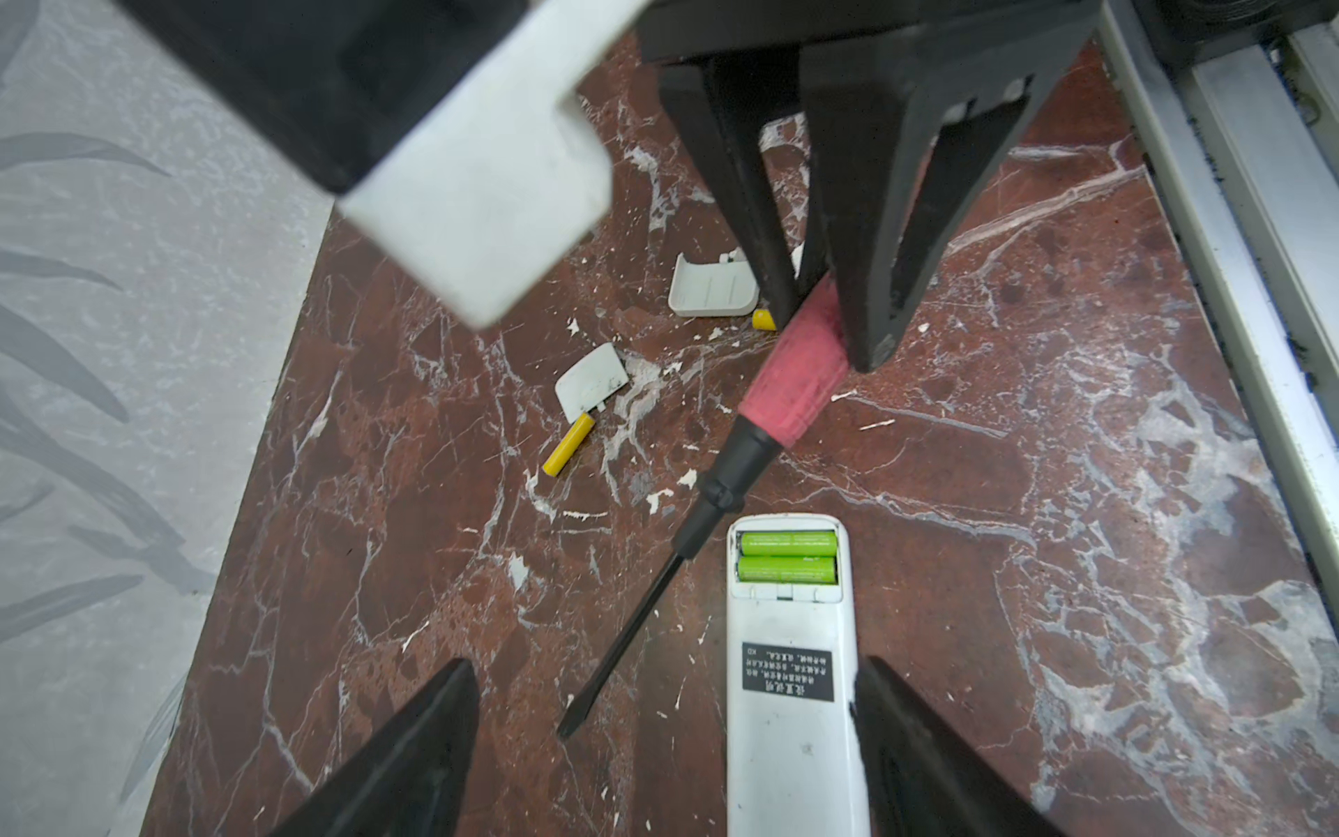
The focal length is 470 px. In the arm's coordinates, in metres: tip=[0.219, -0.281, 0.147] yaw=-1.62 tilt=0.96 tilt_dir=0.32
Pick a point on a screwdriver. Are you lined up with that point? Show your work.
Screwdriver: at (806, 367)
Going straight down, the gripper lands at: (800, 657)
Offset right in the image ~ 0.032 m
Offset up in the image ~ 0.072 m
Image right, in the arm's axes = (cos(yaw), sin(yaw)) = (cos(-1.62), sin(-1.62)) = (-0.049, -0.999)
Image up, in the arm's axes = (-sin(yaw), cos(yaw)) = (0.999, -0.049)
Move = offset right * image right + offset up * image up = 0.032 * (-0.049, -0.999) + 0.072 * (0.999, -0.049) = (0.070, -0.035) m
Goal = tip + move = (0.219, -0.281) + (0.070, -0.035) = (0.289, -0.316) m
Distance to move = sqrt(0.070**2 + (-0.035)**2) = 0.078 m
Lined up (within 0.02 m)? 0.078 >= 0.02, so no
